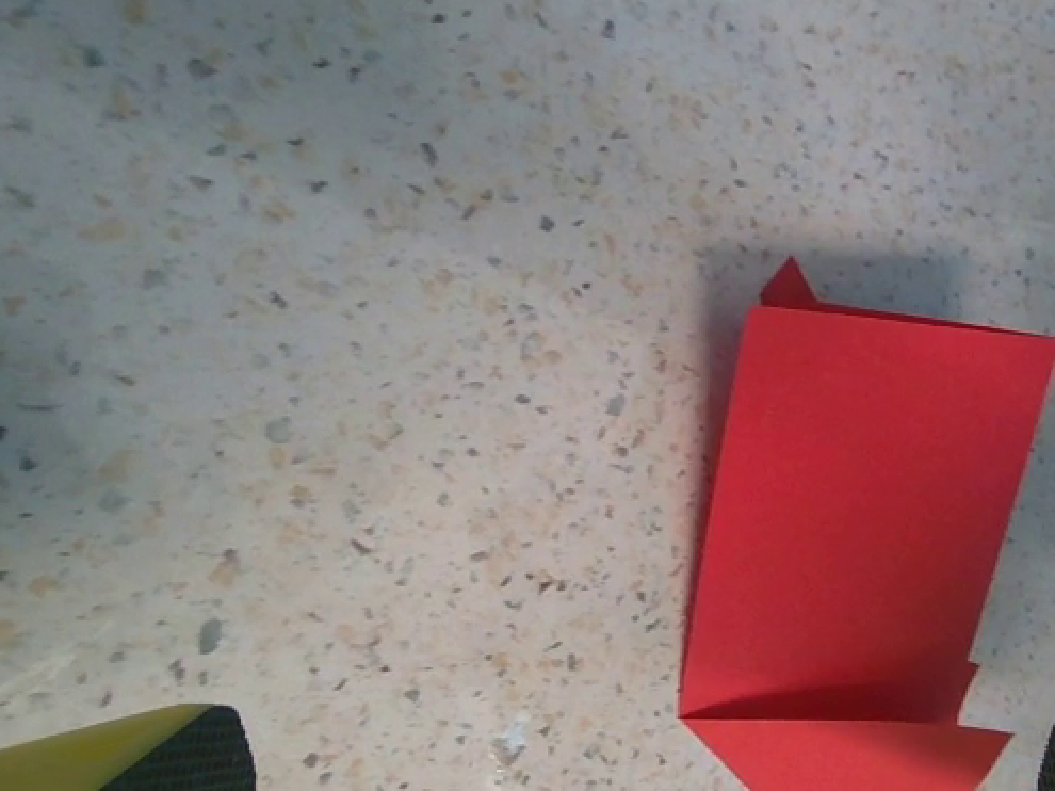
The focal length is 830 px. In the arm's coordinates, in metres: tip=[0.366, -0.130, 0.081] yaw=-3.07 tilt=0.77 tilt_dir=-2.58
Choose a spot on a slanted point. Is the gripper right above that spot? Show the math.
Slanted point: at (857, 531)
Spot straight below the gripper: (389, 596)
Gap right in the picture: about 0.106 m
Gap up in the picture: about -0.001 m
Picture right, in the arm's axes = (cos(yaw), sin(yaw)) = (cos(-3.07), sin(-3.07)) = (-0.997, -0.072)
Picture up, in the arm's axes = (-sin(yaw), cos(yaw)) = (0.072, -0.997)
Move = gap right * picture right + gap up * picture up = 0.106 * (-0.997, -0.072) + (-0.001) * (0.072, -0.997) = (-0.106, -0.007) m
New position = tip + move = (0.366, -0.130) + (-0.106, -0.007) = (0.260, -0.137) m
Length of the move = sqrt((-0.106)^2 + (-0.007)^2) = 0.106 m
Lined up (within 0.02 m)? 0.106 >= 0.02, so no
